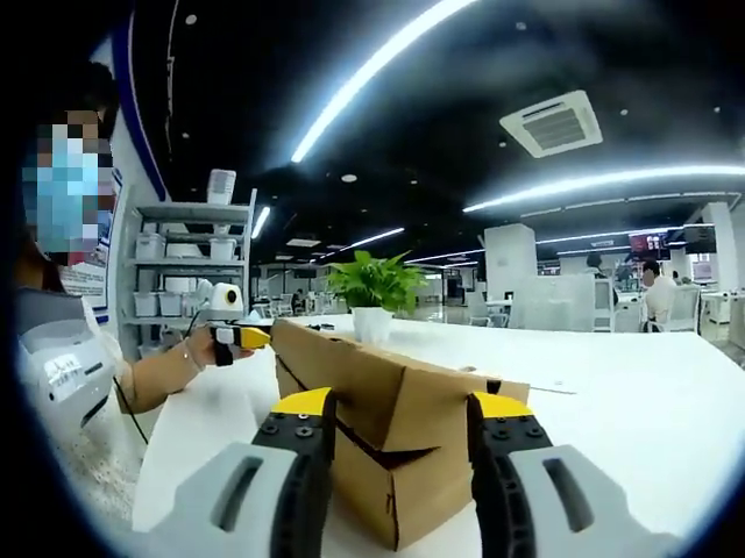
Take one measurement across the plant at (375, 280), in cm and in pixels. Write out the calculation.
True span ~ 37.1 cm
Edge pixels: (328, 279), (425, 282)
Apparent span = sqrt((425 - 328)**2 + (282 - 279)**2) = 97 px
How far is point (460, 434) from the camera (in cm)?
11.6
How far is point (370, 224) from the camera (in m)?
5.24
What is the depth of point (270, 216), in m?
4.51
